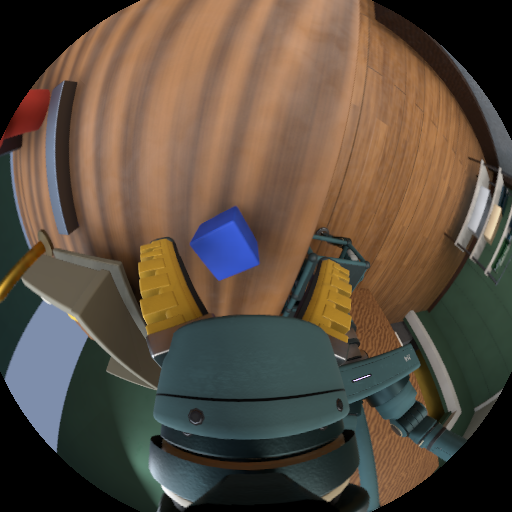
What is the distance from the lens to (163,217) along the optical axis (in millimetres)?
149

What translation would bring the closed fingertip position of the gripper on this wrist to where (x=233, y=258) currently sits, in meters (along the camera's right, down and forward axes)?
(-0.012, -0.006, 0.018)

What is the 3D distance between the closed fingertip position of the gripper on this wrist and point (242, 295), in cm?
10.8

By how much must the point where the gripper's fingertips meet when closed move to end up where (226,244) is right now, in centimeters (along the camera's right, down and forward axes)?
(-1.6, -1.7, 1.0)

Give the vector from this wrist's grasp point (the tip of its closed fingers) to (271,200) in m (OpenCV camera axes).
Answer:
(0.020, -0.059, 0.030)

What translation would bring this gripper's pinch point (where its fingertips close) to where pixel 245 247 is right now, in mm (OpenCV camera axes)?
(-2, -15, 12)

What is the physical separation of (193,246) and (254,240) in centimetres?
5.8

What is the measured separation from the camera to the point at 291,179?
5.39 inches

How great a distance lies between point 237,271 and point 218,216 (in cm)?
5.1

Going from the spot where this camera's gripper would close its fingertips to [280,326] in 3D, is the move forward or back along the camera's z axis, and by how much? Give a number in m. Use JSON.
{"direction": "back", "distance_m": 0.075}

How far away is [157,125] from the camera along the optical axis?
0.098 metres

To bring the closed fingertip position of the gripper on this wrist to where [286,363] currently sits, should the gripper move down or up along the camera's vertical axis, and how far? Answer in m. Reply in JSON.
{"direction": "down", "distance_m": 0.017}

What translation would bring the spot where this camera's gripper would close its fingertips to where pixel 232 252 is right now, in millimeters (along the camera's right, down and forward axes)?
(-12, -11, 14)

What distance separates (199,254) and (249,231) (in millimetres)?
50

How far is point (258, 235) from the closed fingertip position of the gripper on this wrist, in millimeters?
58

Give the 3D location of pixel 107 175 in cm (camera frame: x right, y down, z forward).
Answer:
(-15.6, -8.4, 11.4)

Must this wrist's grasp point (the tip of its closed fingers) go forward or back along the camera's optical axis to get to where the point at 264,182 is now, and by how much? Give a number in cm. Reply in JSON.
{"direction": "forward", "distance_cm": 2.0}

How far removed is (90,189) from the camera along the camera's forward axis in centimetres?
11.7

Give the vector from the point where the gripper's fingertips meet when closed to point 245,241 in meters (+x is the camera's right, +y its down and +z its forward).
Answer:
(-0.002, -0.019, 0.010)

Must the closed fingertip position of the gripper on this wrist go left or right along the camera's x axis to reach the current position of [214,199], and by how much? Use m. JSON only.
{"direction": "left", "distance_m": 0.031}
